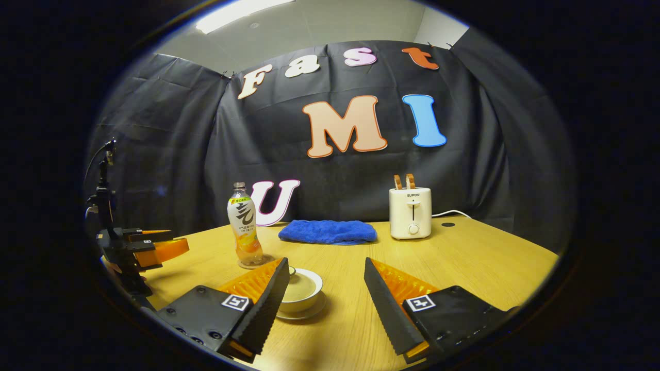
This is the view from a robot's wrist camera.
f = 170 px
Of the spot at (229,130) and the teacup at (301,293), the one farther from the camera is the spot at (229,130).
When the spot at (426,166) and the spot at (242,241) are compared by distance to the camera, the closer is the spot at (242,241).
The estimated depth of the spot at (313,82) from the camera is 80.7 centimetres.
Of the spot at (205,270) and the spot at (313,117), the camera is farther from the spot at (313,117).
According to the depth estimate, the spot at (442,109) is 59.3 centimetres from the camera.
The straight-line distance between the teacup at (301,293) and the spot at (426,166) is 72.3 centimetres.
